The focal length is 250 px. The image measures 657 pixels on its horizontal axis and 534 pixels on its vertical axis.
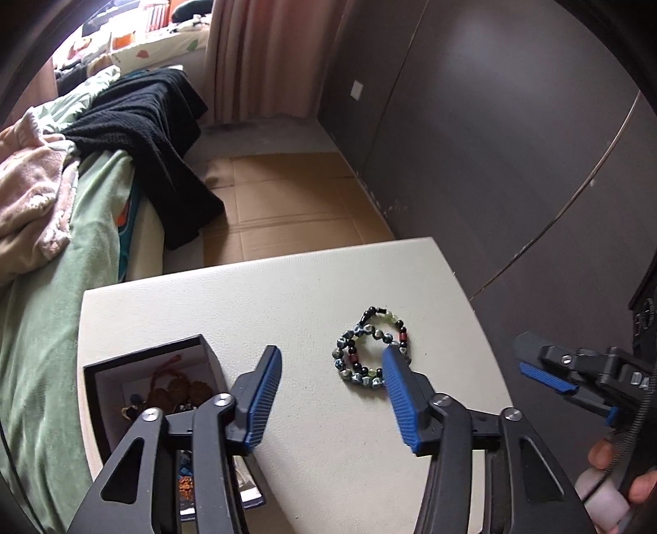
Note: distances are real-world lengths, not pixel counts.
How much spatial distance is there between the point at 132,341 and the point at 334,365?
0.182 meters

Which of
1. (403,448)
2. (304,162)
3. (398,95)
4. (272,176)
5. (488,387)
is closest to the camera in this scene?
(403,448)

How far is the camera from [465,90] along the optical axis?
448mm

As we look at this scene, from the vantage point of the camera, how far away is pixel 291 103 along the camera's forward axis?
1.138 meters

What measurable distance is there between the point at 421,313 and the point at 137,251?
0.514 meters

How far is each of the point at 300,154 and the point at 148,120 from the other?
0.803 meters

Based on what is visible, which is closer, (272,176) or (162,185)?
(162,185)

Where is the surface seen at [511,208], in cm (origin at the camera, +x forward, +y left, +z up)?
(45.3, -41.6, 17.7)

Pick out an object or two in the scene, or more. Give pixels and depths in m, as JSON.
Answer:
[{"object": "black jewelry box", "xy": [156, 382], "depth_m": 0.154}]

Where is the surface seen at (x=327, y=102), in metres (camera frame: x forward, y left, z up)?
(1.157, 0.018, 1.037)

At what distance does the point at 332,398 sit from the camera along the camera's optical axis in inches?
7.47

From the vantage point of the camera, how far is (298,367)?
0.198 meters

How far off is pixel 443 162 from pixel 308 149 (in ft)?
2.441

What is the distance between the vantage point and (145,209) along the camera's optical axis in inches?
17.69

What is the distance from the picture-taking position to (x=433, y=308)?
25.3 centimetres

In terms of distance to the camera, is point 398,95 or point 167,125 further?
point 398,95

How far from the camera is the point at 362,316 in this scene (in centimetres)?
22.9

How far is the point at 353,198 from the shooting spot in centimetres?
98.7
